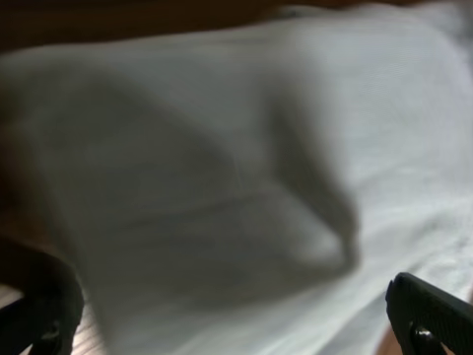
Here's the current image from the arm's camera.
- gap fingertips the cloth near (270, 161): 6.2 cm.
